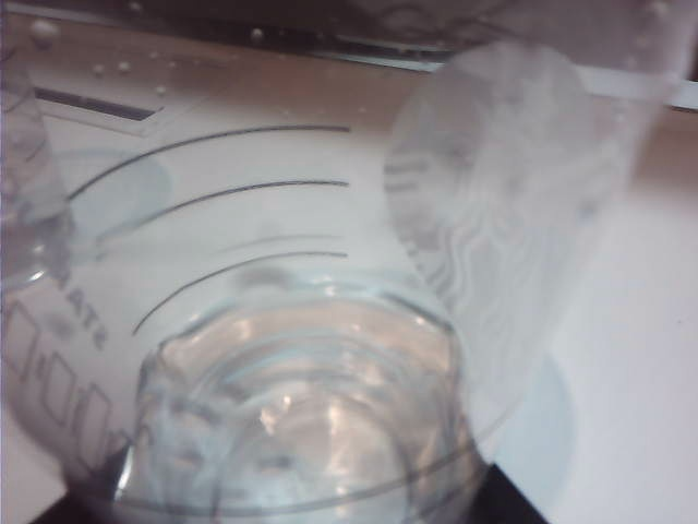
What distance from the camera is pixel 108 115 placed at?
1.020 feet

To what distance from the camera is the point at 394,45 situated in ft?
1.18

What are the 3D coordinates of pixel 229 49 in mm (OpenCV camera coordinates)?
(-100, -167, 396)

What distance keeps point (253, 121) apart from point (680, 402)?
10.24 inches

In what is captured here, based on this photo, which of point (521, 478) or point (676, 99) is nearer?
point (521, 478)

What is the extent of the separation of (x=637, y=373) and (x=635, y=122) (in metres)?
0.20

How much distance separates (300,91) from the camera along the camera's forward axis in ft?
1.11

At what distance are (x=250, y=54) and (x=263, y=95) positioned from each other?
77 millimetres

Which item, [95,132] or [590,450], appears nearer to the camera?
[590,450]

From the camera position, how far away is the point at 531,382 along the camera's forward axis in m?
0.15

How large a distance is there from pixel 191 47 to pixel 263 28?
6.2cm

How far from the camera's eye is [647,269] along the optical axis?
19.3cm

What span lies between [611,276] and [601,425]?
69mm

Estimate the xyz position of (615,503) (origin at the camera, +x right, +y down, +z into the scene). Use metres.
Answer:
(0.065, 0.061, 0.125)

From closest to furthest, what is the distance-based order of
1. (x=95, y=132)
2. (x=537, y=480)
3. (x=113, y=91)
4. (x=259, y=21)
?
(x=537, y=480), (x=95, y=132), (x=113, y=91), (x=259, y=21)

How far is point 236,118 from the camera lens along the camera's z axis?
12.22 inches

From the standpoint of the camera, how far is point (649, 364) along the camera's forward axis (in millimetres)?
158

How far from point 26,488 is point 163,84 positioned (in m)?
0.28

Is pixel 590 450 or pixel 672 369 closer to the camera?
pixel 590 450

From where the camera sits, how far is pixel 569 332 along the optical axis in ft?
0.55

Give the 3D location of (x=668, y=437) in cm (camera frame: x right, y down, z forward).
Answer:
(8.7, 4.9, 13.9)

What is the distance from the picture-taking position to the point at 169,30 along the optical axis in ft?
1.37

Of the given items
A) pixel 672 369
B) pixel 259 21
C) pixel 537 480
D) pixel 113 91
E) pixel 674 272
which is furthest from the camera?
pixel 259 21
